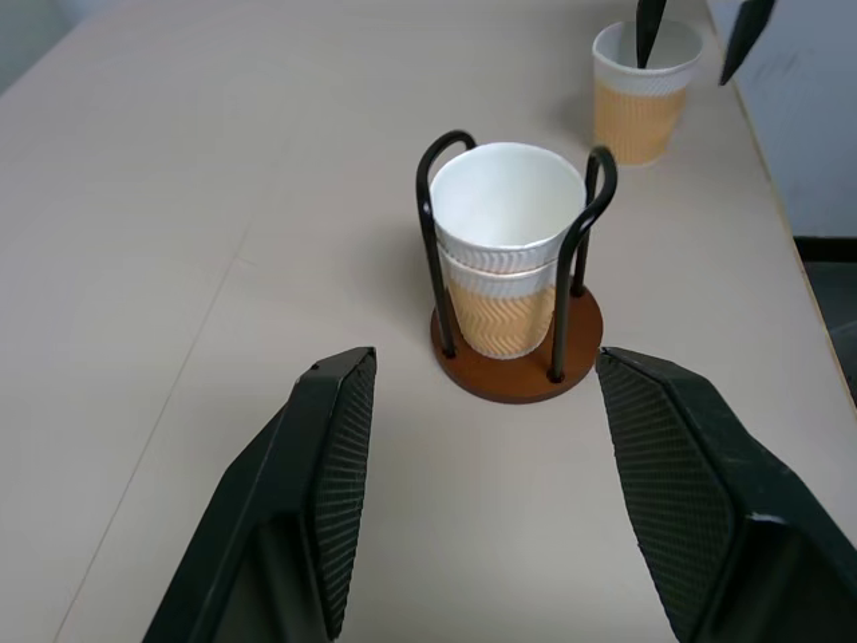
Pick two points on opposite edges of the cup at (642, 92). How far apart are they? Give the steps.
Actual size ≈ 6.1 cm
Endpoints: (595, 94), (684, 91)
Size in pixels = √((684 - 595)² + (94 - 91)²) = 89 px
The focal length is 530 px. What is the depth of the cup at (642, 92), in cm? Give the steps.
Distance = focal length · actual size / size in pixels = 530 · 6.1 / 89 = 36.3 cm
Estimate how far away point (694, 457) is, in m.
0.066
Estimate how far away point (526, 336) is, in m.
0.298
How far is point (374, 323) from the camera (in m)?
0.373
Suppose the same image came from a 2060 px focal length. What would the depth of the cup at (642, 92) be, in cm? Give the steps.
Distance = focal length · actual size / size in pixels = 2060 · 6.1 / 89 = 141.2 cm
